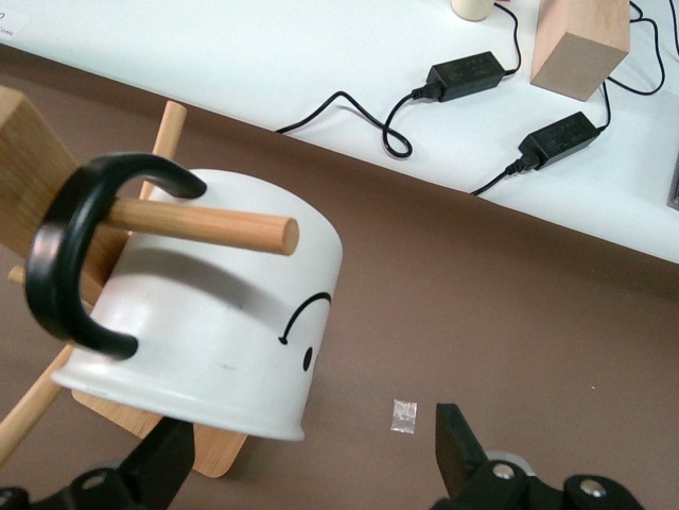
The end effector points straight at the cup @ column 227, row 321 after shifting 2.7 cm to the left and 4.5 cm up.
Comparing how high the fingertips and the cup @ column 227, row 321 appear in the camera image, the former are lower.
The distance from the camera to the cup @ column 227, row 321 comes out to 13.3 cm.
